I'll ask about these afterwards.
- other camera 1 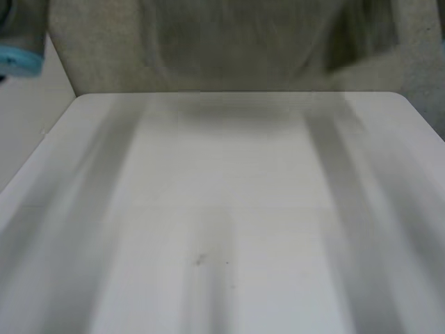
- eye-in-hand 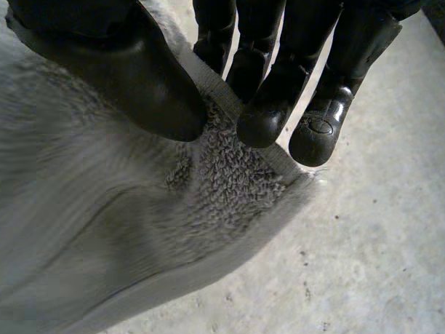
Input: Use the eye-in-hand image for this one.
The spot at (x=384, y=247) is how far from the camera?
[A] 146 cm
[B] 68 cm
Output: B
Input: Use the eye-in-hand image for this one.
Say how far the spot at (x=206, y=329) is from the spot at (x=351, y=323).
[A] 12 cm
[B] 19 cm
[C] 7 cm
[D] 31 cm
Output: D
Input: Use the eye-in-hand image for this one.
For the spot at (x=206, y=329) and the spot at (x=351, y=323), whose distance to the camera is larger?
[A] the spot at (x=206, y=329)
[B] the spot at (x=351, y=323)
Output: B
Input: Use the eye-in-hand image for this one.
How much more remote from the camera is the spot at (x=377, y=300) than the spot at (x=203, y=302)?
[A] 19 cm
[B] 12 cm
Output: B
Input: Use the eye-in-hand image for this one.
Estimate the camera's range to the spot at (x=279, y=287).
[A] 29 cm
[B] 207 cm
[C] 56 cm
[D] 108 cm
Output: C
